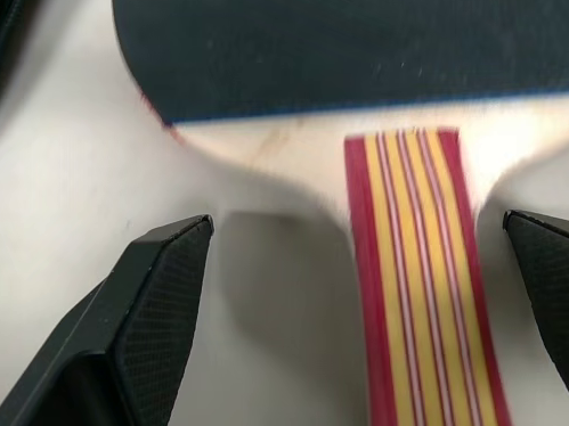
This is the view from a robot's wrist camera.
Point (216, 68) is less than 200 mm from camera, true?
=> Yes
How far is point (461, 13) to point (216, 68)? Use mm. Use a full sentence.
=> The direct distance between point (461, 13) and point (216, 68) works out to 62 mm.
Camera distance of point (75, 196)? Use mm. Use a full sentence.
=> As far as I can tell, point (75, 196) is 119 mm from the camera.
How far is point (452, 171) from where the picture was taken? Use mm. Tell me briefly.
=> Point (452, 171) has a depth from the camera of 91 mm.
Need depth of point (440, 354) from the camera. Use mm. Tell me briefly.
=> Point (440, 354) appears at a camera distance of 83 mm.
